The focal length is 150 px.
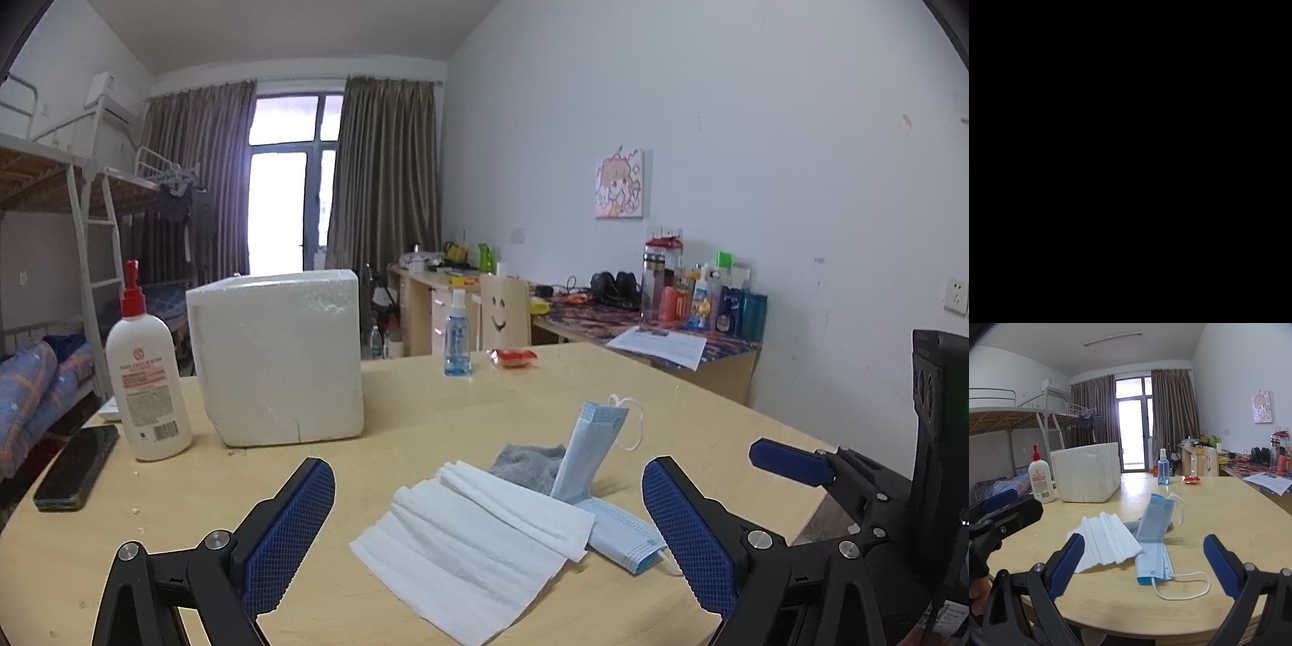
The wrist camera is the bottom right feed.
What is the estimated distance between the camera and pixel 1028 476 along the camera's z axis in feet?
4.669

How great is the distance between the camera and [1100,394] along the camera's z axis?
3.445 metres

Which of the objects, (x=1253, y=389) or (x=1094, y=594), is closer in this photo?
(x=1094, y=594)

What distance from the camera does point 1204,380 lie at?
87.80 inches

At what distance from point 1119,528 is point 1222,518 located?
0.219m

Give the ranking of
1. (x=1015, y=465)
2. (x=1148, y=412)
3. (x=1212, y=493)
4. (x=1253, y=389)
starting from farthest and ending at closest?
(x=1148, y=412) > (x=1015, y=465) > (x=1253, y=389) > (x=1212, y=493)

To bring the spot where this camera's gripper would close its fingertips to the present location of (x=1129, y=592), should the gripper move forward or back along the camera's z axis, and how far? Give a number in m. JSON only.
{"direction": "forward", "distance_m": 0.023}

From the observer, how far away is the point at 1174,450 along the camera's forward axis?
125.75 inches

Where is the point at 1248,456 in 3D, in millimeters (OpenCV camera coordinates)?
(1012, -260, 1020)

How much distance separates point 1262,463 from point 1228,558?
3.943 feet

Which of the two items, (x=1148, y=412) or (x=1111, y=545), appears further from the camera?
(x=1148, y=412)

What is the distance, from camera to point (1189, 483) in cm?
52.8

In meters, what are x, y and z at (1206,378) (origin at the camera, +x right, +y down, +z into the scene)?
(1.374, -2.074, 2.125)

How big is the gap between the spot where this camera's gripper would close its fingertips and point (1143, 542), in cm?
11.8

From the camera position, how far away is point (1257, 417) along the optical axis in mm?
940

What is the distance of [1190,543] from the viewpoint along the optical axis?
22.5 cm

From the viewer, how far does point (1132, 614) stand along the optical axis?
11.8cm

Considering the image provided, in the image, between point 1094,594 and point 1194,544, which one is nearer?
point 1094,594

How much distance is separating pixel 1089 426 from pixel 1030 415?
1392 millimetres

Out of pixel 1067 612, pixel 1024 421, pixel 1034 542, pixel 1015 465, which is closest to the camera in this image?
pixel 1067 612

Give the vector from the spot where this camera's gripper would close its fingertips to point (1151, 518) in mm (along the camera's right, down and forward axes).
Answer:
(18, 8, 93)

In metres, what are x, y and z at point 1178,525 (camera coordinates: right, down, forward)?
(0.094, 0.080, 0.284)

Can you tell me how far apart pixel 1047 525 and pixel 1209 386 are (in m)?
3.024

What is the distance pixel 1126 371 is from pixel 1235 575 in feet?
14.255

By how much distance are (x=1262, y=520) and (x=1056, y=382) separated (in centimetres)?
420.8

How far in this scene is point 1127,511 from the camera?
0.363 m

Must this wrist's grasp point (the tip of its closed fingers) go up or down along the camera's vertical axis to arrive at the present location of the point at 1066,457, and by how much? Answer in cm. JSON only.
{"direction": "up", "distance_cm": 11.9}
